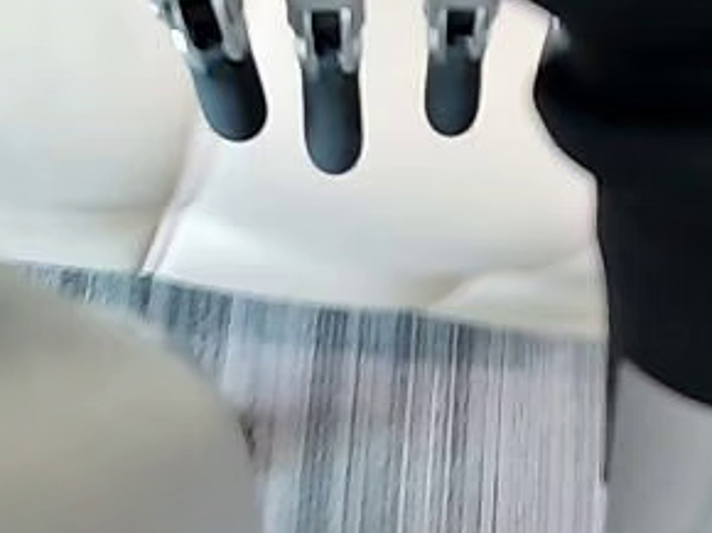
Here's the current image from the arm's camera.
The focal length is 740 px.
### Which is closer to where the photo was taken from, point (x=529, y=70) or point (x=25, y=487)?
Point (x=25, y=487)

### How far does point (x=79, y=418) lie from the point of view of this shot?
About 179 mm

### Can you estimate how far point (x=619, y=217) is from point (x=25, y=487)?
About 142 mm

### How much distance separates the camera from point (x=15, y=281)?
About 191 mm

### Any idea how far point (x=627, y=278) is from point (x=686, y=499)?
About 25 mm

